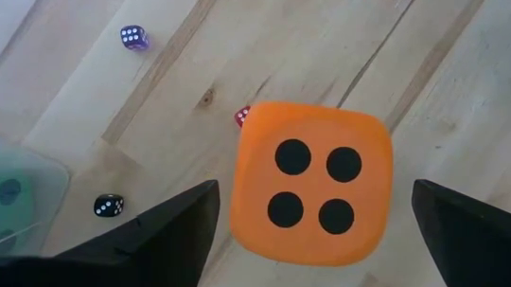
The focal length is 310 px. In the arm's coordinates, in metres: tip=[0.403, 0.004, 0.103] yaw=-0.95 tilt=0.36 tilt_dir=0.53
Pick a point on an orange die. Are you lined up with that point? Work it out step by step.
Orange die: pixel (310, 184)
Going straight down, the gripper lands at: (309, 177)
Gap right in the image ≈ 0.000 m
Gap up in the image ≈ -0.003 m
Image right, in the arm's axes = (cos(yaw), sin(yaw)) = (cos(-0.95), sin(-0.95)) = (0.582, -0.813)
Image up, in the arm's axes = (-sin(yaw), cos(yaw)) = (0.813, 0.582)
Move = gap right * image right + gap up * image up = 0.000 * (0.582, -0.813) + (-0.003) * (0.813, 0.582) = (-0.002, -0.002) m
Goal = tip + move = (0.403, 0.004) + (-0.002, -0.002) = (0.401, 0.002) m
Distance to move = sqrt((-0.002)^2 + (-0.002)^2) = 0.003 m
Lined up (within 0.02 m)? 0.003 < 0.02, so yes
